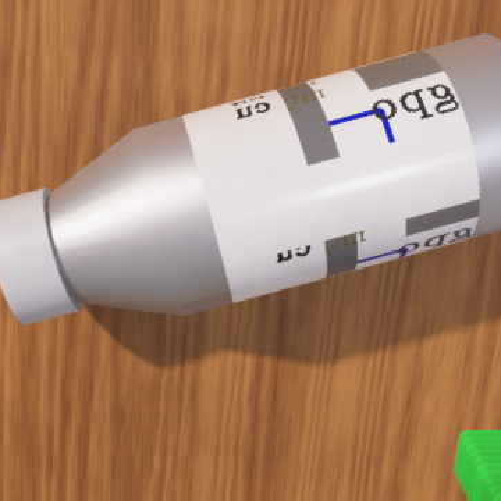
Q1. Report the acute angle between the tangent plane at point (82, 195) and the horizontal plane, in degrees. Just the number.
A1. 55

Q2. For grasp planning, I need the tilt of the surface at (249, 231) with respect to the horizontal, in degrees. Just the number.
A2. 5

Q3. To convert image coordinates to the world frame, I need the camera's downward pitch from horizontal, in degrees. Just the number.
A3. 73

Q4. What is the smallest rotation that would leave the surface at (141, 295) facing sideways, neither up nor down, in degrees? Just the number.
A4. 49

